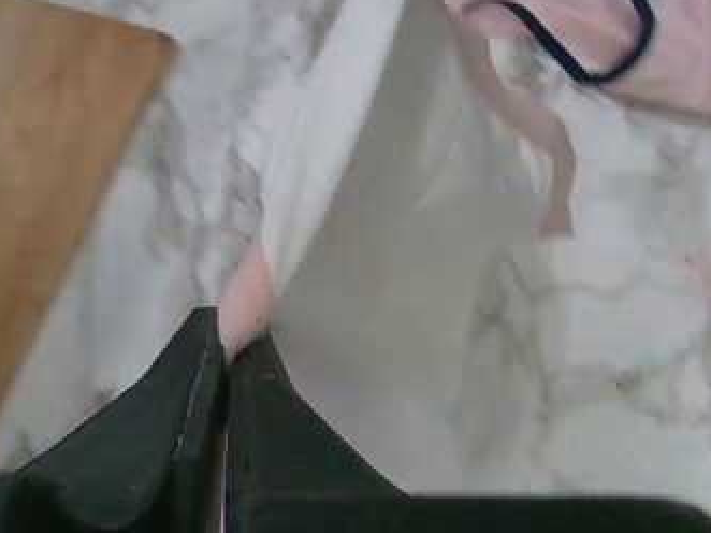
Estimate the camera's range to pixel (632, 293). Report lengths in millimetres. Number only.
433

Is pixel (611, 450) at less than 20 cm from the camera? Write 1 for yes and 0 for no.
0

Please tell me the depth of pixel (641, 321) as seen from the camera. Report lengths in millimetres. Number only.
429

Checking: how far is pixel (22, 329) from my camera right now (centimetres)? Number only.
45.1

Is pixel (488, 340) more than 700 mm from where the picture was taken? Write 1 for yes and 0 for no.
0

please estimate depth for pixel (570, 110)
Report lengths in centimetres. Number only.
46.6

